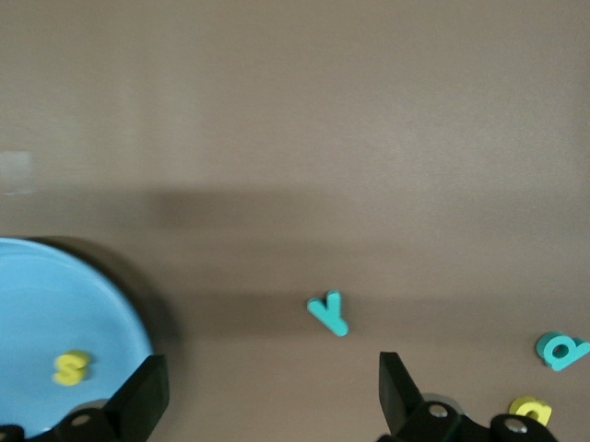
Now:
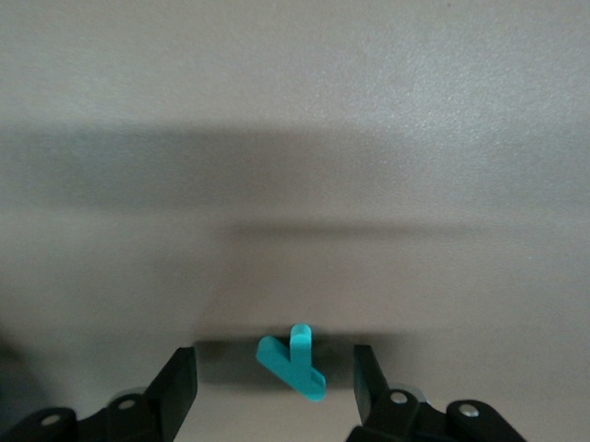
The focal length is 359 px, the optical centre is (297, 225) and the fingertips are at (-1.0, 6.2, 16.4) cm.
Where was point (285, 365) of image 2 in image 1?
[323, 312]
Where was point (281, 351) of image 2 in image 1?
[321, 305]
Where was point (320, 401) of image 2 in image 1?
[344, 335]
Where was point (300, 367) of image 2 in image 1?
[333, 315]
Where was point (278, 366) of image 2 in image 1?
[320, 313]
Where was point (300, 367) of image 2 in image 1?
[332, 315]
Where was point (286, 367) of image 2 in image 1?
[323, 313]
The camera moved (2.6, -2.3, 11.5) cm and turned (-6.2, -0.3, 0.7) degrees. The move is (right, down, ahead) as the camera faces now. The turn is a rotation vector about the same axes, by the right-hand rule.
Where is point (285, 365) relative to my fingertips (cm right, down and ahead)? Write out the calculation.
Match in image 1: (323, 312)
Lens distortion: small
Corrected for the turn = (323, 312) rotated by (6.2, 0.3, -0.7) degrees = (325, 271)
Shift in y = 271 - 365 = -94 px
Pixels from centre = 271 - 225 = 46 px
Depth = (focal length × move down - pixels from centre × move ahead) / shift = (359 × (-2.3) - 46 × 11.5) / (-94) = (-825.7 - 529) / (-94) = -1354.7 / (-94) = 14.4 cm
Right of the camera = (x - centre x) × depth / focal length = (285 - 297) × 14.4 / 359 = -0.5 cm
Down from the camera = (y - centre y) × depth / focal length = (365 - 225) × 14.4 / 359 = 5.6 cm
Offset = (right, down, depth) - fingertips = (-0.5, 5.6, 14.4) - (-1.0, 6.2, 16.4) = (0.5, -0.6, -2.0) cm
Between the fingers? yes
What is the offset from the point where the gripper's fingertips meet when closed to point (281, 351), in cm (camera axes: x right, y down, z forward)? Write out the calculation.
Match in image 1: (321, 305)
Lens distortion: small
Corrected for the turn = (321, 305) rotated by (6.2, 0.3, -0.7) degrees = (323, 265)
Shift in y = 265 - 351 = -86 px
Pixels from centre = 265 - 225 = 40 px
Depth = (focal length × move down - pixels from centre × move ahead) / shift = (359 × (-2.3) - 40 × 11.5) / (-86) = (-825.7 - 460) / (-86) = -1285.7 / (-86) = 15.0 cm
Right of the camera = (x - centre x) × depth / focal length = (281 - 297) × 15.0 / 359 = -0.7 cm
Down from the camera = (y - centre y) × depth / focal length = (351 - 225) × 15.0 / 359 = 5.3 cm
Offset = (right, down, depth) - fingertips = (-0.7, 5.3, 15.0) - (-1.0, 6.2, 16.4) = (0.3, -0.9, -1.4) cm
Between the fingers? maybe
